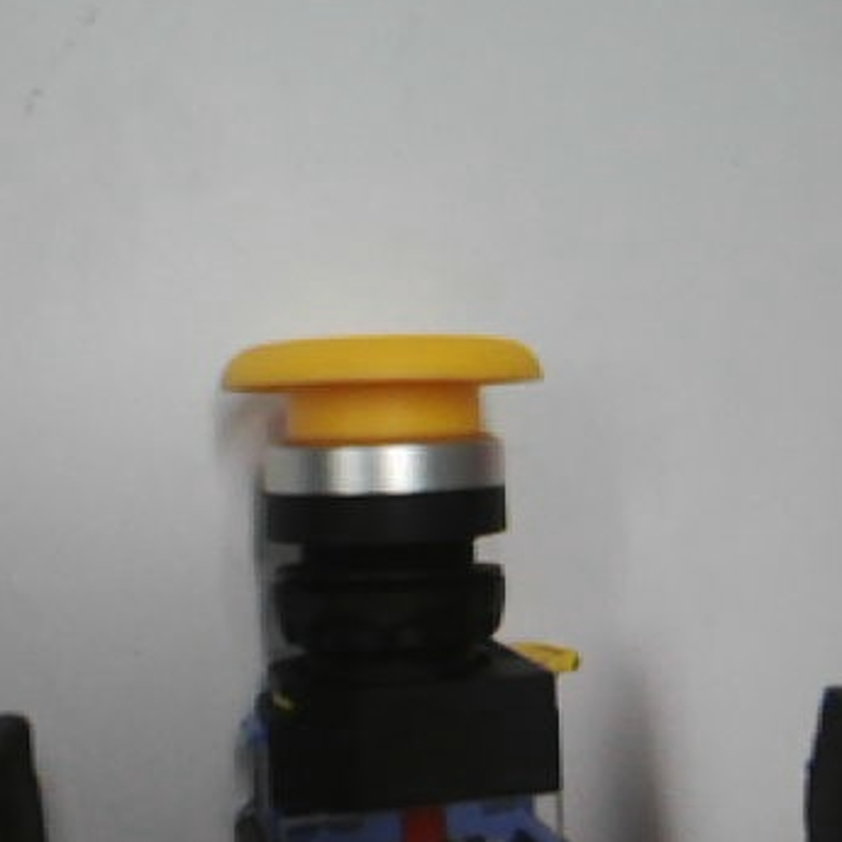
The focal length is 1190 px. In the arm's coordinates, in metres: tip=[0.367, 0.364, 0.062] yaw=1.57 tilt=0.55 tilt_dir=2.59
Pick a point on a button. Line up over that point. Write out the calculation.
Button: pixel (399, 718)
Going straight down, the gripper lands at: (429, 787)
Gap right in the image ≈ -0.003 m
Gap up in the image ≈ 0.007 m
Image right, in the arm's axes = (cos(yaw), sin(yaw)) = (cos(1.57), sin(1.57)) = (0.001, 1.000)
Image up, in the arm's axes = (-sin(yaw), cos(yaw)) = (-1.000, 0.001)
Move = gap right × image right + gap up × image up = -0.003 × (0.001, 1.000) + 0.007 × (-1.000, 0.001) = (-0.007, -0.003) m
New position = tip + move = (0.367, 0.364) + (-0.007, -0.003) = (0.360, 0.361) m
Length of the move = √((-0.007)² + (-0.003)²) = 0.008 m
Lined up to begin with (within 0.02 m)? 0.008 < 0.02, so yes
